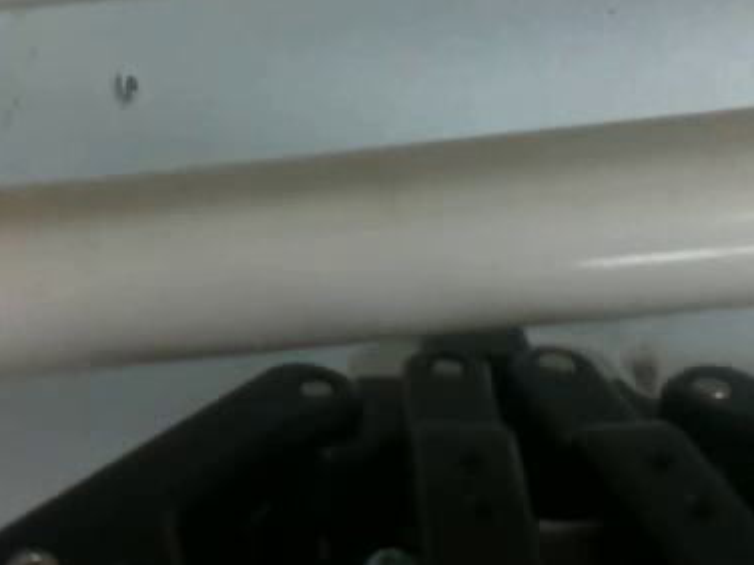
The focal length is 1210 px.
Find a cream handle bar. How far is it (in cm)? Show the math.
Location: (251, 255)
Edge pixels: (242, 171), (259, 348)
Size in pixels = √((259 - 242)² + (348 - 171)²) = 178 px
True size ≈ 2.1 cm
Depth = focal length × true size / size in pixels = 1210 × 2.1 / 178 = 14.3 cm
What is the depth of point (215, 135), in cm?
27.1
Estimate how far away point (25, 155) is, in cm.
27.4
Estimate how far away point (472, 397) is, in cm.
12.8
